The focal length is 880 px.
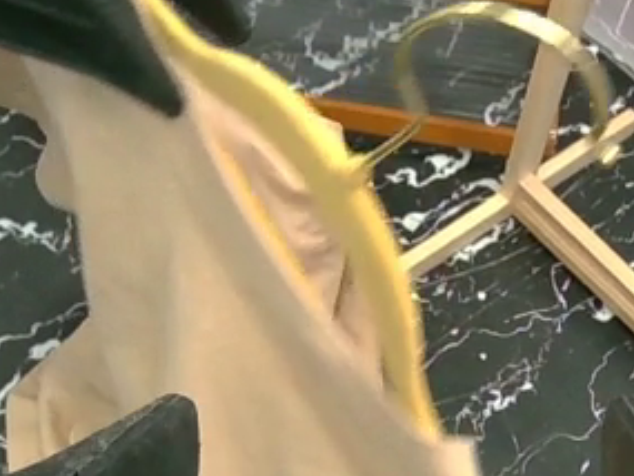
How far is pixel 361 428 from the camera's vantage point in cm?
28.0

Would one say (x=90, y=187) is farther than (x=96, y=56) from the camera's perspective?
Yes

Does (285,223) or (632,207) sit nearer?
(285,223)

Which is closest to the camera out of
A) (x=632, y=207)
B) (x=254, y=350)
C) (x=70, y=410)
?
(x=254, y=350)

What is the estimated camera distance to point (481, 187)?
0.679 m

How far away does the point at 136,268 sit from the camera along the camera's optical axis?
0.341 metres

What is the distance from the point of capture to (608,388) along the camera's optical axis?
0.583m

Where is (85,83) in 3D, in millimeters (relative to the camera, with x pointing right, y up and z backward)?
(-79, 53, -325)

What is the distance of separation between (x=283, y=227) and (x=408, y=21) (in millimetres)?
542

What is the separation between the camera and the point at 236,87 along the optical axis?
26.2cm

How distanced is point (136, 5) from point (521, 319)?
16.07 inches

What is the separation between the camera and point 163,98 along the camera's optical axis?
0.289 meters

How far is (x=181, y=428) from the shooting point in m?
0.148

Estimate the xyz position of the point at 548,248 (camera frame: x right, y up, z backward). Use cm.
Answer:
(17.3, -0.7, -64.3)

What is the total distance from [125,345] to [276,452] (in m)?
0.080

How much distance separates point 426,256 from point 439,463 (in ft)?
1.205

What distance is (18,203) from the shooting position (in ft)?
2.213

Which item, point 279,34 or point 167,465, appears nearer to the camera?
point 167,465

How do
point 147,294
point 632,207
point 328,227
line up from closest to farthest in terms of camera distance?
point 328,227
point 147,294
point 632,207

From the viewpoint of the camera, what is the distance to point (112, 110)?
0.321 metres

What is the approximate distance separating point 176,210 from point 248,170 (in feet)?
0.153

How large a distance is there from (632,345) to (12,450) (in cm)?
41.5

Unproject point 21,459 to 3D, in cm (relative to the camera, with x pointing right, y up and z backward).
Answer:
(-17.7, -13.4, -54.9)
